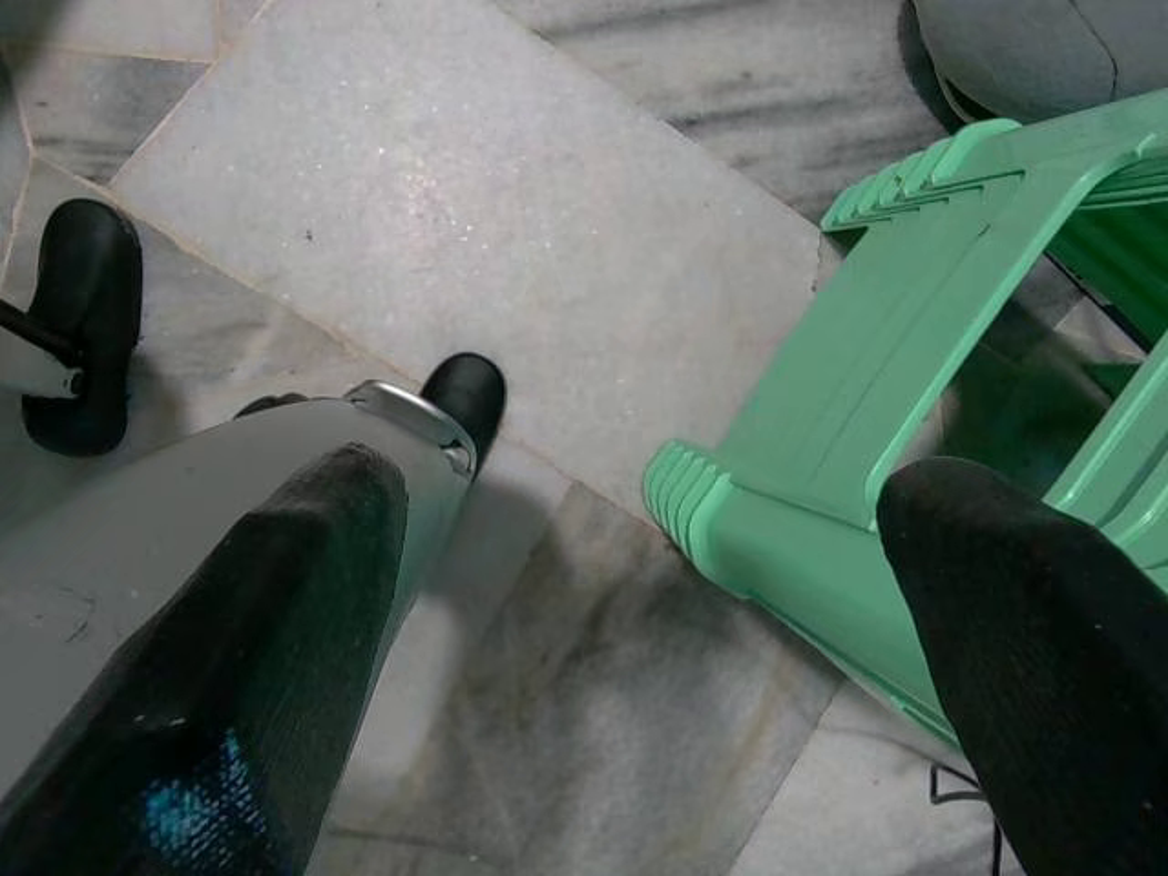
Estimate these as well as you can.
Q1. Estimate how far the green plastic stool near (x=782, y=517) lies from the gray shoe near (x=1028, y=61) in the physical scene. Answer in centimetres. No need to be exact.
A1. around 39 cm

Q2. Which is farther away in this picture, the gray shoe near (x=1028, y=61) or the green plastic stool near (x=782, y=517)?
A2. the gray shoe

